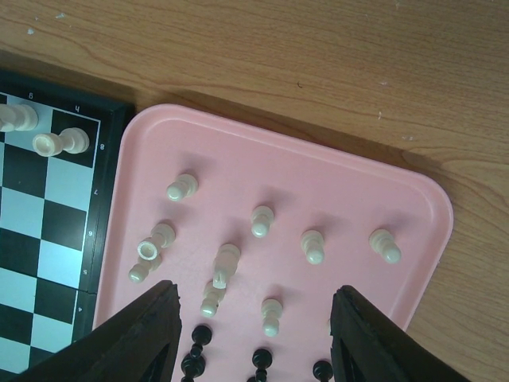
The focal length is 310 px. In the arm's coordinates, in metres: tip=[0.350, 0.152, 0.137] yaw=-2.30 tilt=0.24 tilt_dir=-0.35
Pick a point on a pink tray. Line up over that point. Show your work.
Pink tray: at (345, 195)
Going straight down, the gripper lands at: (276, 201)
Offset right in the image ≈ 0.046 m
Offset up in the image ≈ 0.005 m
Image right, in the arm's axes = (cos(yaw), sin(yaw)) = (cos(-2.30), sin(-2.30)) = (-0.666, -0.746)
Image up, in the arm's axes = (-sin(yaw), cos(yaw)) = (0.746, -0.666)
Move = offset right · image right + offset up · image up = 0.046 · (-0.666, -0.746) + 0.005 · (0.746, -0.666) = (-0.027, -0.038) m
Target = tip + move = (0.350, 0.152) + (-0.027, -0.038) = (0.323, 0.114) m
Length of the move = √((-0.027)² + (-0.038)²) = 0.047 m
Already lined up (within 0.02 m)? 0.047 ≥ 0.02, so no
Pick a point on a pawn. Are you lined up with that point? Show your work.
Pawn: at (73, 141)
Going straight down, the gripper lands at: (276, 201)
Offset right in the image ≈ -0.124 m
Offset up in the image ≈ 0.042 m
Image right, in the arm's axes = (cos(yaw), sin(yaw)) = (cos(-2.30), sin(-2.30)) = (-0.666, -0.746)
Image up, in the arm's axes = (-sin(yaw), cos(yaw)) = (0.746, -0.666)
Move = offset right · image right + offset up · image up = -0.124 · (-0.666, -0.746) + 0.042 · (0.746, -0.666) = (0.114, 0.065) m
Target = tip + move = (0.350, 0.152) + (0.114, 0.065) = (0.464, 0.217) m
Length of the move = √(0.114² + 0.065²) = 0.131 m
Lined up (within 0.02 m)? 0.131 ≥ 0.02, so no
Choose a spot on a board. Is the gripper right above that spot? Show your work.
Board: at (56, 198)
Going straight down, the gripper lands at: (276, 201)
Offset right in the image ≈ -0.151 m
Offset up in the image ≈ 0.001 m
Image right, in the arm's axes = (cos(yaw), sin(yaw)) = (cos(-2.30), sin(-2.30)) = (-0.666, -0.746)
Image up, in the arm's axes = (-sin(yaw), cos(yaw)) = (0.746, -0.666)
Move = offset right · image right + offset up · image up = -0.151 · (-0.666, -0.746) + 0.001 · (0.746, -0.666) = (0.101, 0.112) m
Target = tip + move = (0.350, 0.152) + (0.101, 0.112) = (0.451, 0.264) m
Length of the move = √(0.101² + 0.112²) = 0.151 m
Lined up (within 0.02 m)? 0.151 ≥ 0.02, so no
